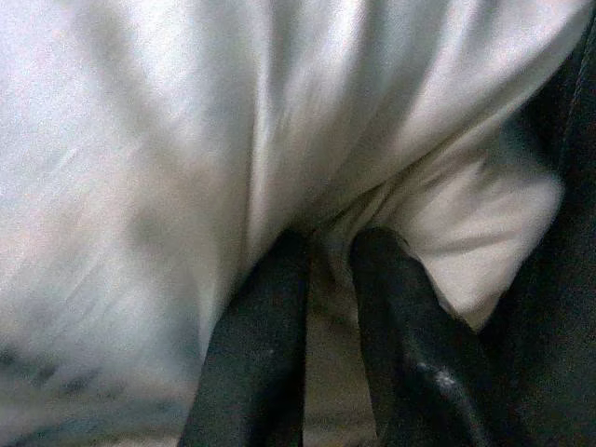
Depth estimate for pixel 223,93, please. 6.2 centimeters
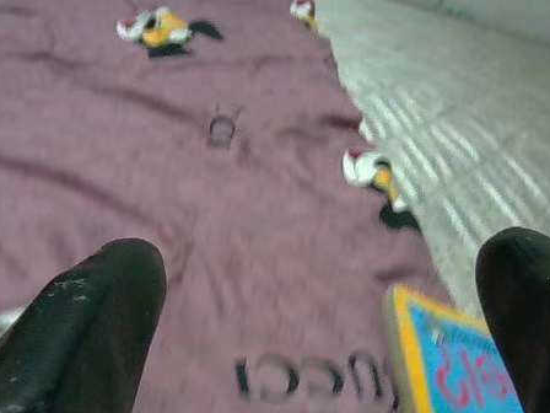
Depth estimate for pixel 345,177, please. 44.6 centimeters
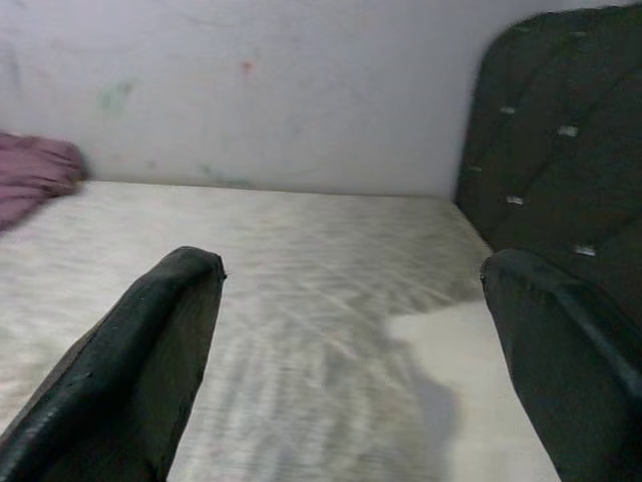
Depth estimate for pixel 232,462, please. 50.9 centimeters
